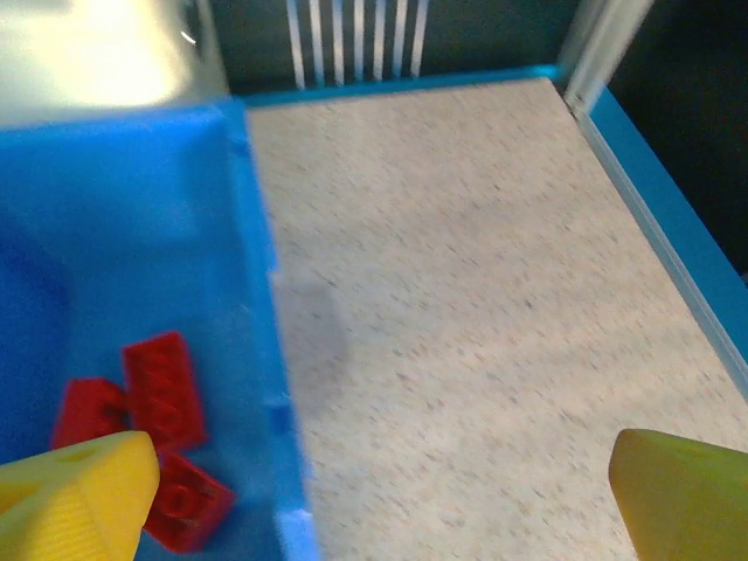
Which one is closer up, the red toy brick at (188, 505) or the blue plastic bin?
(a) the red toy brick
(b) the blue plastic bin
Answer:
a
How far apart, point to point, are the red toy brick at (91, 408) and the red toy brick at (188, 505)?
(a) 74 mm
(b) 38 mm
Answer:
a
